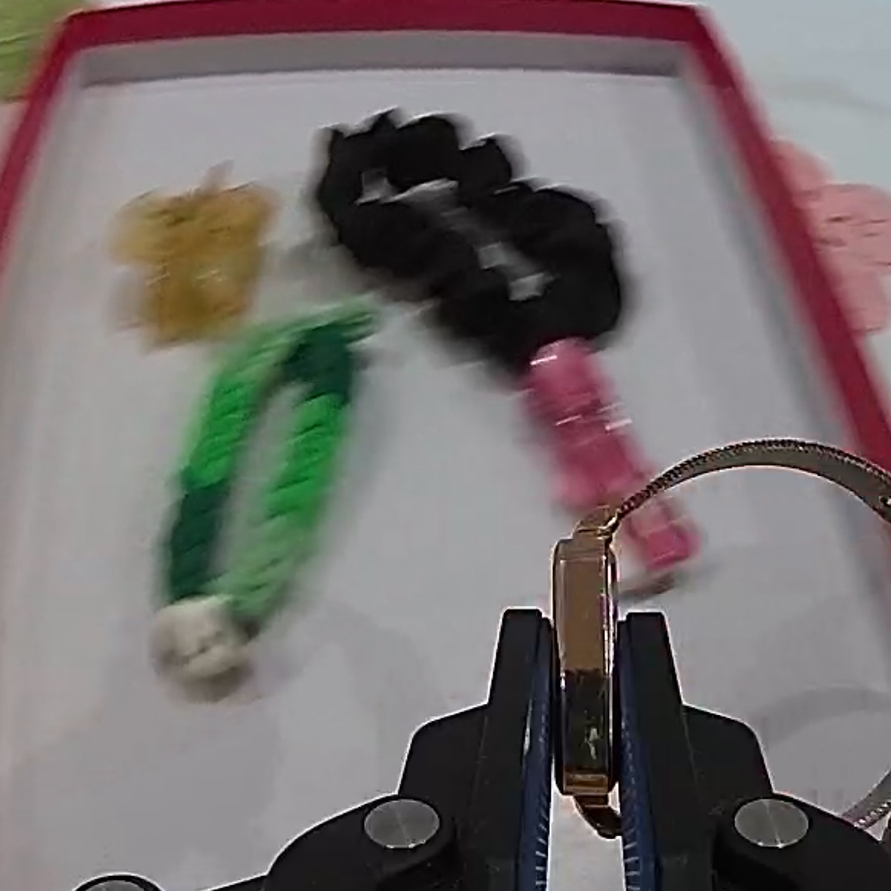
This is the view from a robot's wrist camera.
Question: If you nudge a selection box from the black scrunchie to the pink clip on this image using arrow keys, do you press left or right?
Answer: Right.

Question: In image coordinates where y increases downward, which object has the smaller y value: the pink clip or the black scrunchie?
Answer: The black scrunchie.

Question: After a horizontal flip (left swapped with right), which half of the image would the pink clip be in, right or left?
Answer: Left.

